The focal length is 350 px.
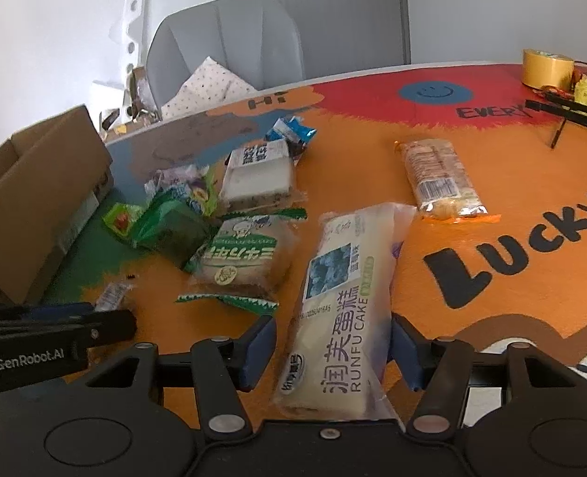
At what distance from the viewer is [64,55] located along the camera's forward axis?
4.937 feet

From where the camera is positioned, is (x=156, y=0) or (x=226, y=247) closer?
(x=226, y=247)

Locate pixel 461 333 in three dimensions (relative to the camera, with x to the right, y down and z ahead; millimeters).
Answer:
(83, 48, 156)

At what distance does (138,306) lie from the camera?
0.705 feet

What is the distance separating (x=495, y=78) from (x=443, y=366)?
1.649ft

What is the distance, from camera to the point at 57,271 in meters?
0.267

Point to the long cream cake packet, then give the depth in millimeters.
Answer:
(343, 305), 134 millimeters

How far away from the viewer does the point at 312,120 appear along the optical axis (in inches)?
14.77

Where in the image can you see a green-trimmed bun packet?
(236, 258)

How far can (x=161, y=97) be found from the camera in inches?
36.70

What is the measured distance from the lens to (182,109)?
3.079 feet

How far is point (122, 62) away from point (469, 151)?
74.50 inches

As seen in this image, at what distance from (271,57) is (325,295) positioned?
3.215 ft

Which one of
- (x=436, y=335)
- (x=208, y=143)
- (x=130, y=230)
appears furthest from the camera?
(x=208, y=143)

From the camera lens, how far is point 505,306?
15.9 centimetres

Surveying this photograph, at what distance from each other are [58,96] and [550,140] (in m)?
2.338

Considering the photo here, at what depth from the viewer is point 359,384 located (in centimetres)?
10.6

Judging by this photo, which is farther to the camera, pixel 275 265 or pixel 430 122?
pixel 430 122

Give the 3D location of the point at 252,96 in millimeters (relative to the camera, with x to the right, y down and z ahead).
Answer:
(-64, -209, 485)
